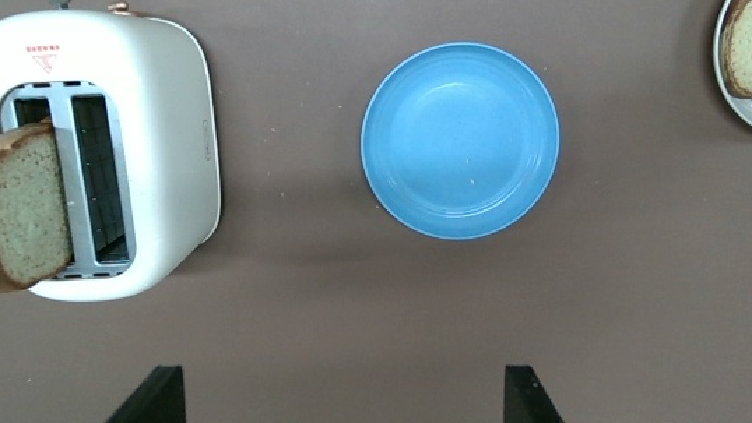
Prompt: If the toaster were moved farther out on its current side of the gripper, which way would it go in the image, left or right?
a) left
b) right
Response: a

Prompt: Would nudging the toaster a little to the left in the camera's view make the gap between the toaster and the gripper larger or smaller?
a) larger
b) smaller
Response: a

